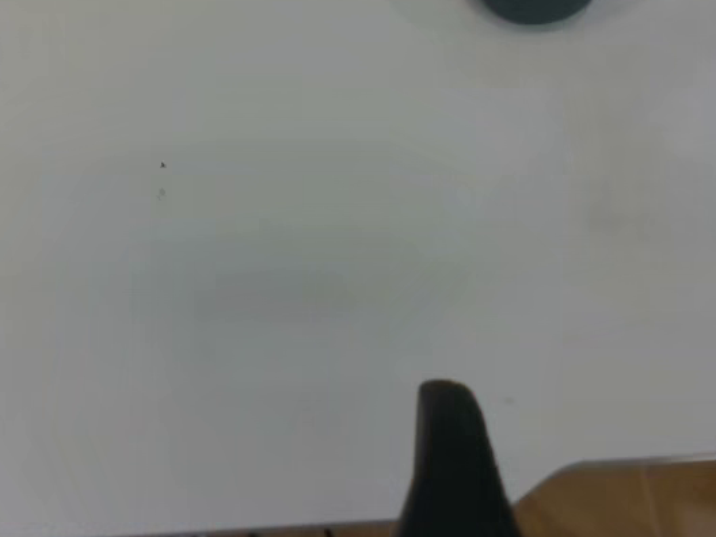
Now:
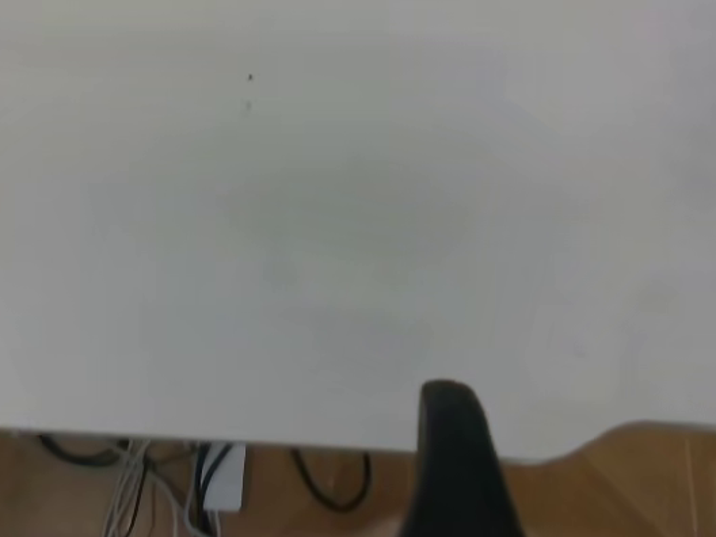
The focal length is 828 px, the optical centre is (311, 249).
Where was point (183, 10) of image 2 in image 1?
[91, 103]
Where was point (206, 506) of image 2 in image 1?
out of view
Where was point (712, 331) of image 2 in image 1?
[638, 364]
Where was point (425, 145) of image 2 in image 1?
[341, 211]
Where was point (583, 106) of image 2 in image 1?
[488, 160]
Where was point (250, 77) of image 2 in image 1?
[161, 166]
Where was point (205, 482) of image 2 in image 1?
out of view
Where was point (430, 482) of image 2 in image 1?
on the gripper
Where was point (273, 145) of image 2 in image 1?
[191, 226]
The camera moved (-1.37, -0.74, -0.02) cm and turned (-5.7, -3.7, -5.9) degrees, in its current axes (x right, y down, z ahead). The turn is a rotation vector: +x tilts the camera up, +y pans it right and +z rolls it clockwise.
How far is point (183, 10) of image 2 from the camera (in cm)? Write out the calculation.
Same point in image 1: (91, 103)
Lens distortion: small
With the camera's turn undone = (91, 103) rotated by (5.7, 3.7, 5.9) degrees = (163, 0)
Parallax in x = 163 - 183 = -20 px
Pixels from centre = 163 - 311 = -148 px
Depth = (focal length * move right - pixels from centre * move ahead) / parallax = (828 * (-1.37) - (-148) * (-0.02)) / (-20) = (-1134.36 - 2.96) / (-20) = -1137.32 / (-20) = 56.9 cm
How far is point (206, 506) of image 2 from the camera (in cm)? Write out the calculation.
Same point in image 1: out of view, so can't triangulate
Depth by eye ~ 154.1 cm
